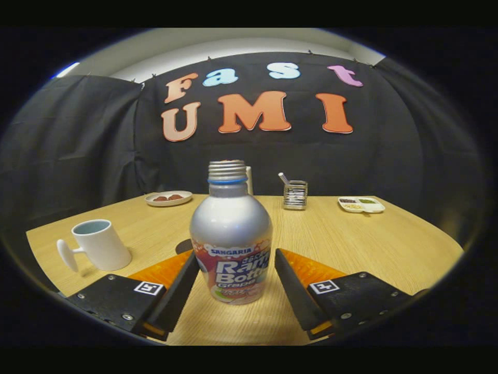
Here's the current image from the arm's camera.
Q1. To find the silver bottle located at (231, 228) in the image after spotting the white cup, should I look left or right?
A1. right

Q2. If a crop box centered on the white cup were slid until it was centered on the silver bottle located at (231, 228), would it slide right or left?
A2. right

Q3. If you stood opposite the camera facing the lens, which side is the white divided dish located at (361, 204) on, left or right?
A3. left

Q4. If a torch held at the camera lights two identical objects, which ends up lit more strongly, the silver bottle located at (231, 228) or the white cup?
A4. the silver bottle

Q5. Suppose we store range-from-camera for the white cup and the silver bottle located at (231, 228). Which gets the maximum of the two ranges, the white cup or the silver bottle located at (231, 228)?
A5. the white cup

